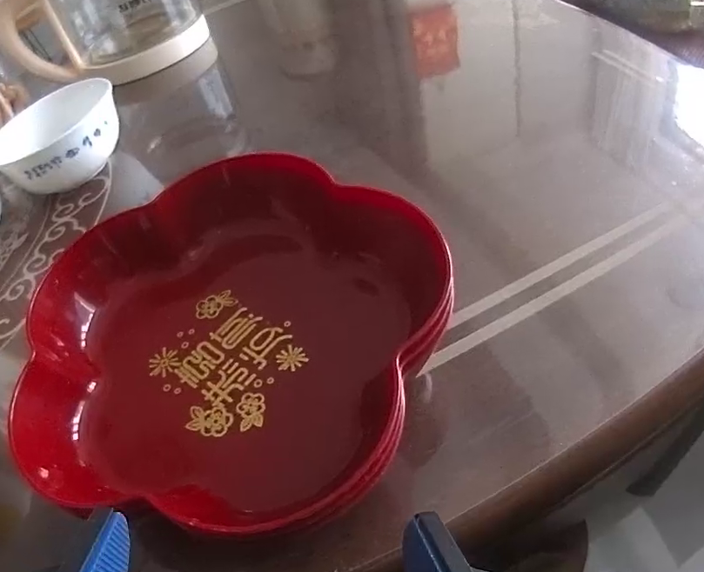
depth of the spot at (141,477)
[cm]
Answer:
18.6cm, roughly.
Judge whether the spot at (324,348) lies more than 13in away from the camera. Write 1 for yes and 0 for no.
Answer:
0
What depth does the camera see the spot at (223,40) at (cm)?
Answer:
Close to 51.9cm.
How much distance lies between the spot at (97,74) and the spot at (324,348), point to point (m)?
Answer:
They're about 0.448m apart.
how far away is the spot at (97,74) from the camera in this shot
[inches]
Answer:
19.3in or so.
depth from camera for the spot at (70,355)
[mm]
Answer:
Somewhere near 213mm.
